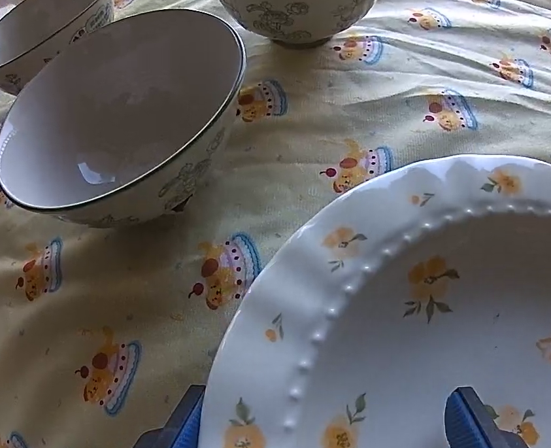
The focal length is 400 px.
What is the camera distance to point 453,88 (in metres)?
0.238

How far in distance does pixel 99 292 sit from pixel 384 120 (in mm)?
184

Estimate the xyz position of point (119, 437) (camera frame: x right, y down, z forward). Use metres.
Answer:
(-0.076, 0.094, 0.157)

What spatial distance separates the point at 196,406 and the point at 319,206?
0.126 metres

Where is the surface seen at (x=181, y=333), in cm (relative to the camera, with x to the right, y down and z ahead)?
(-4.4, 4.9, 17.6)

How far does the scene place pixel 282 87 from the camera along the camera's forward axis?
24.8 centimetres

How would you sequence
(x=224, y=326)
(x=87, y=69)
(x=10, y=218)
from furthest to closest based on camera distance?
1. (x=10, y=218)
2. (x=87, y=69)
3. (x=224, y=326)

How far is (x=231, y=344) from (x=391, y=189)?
0.067 metres

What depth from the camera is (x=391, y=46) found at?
26.4 cm

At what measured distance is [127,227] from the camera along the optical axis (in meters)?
0.210

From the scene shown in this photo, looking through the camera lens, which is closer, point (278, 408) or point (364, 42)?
point (278, 408)

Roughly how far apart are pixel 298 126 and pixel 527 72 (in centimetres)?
18.4

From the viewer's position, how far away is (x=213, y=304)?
0.181m

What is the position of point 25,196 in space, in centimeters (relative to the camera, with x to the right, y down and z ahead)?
(-10.7, -1.6, 14.9)

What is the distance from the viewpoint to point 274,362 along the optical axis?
0.327 feet

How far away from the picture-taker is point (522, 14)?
28.7 centimetres

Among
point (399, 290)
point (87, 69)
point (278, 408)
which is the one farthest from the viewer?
point (87, 69)

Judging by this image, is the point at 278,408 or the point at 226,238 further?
the point at 226,238

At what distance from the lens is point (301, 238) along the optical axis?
0.116m

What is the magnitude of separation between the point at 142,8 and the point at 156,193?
0.276m

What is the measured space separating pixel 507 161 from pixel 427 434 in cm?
9.8

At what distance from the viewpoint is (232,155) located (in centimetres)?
22.5

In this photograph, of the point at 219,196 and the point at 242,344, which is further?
the point at 219,196
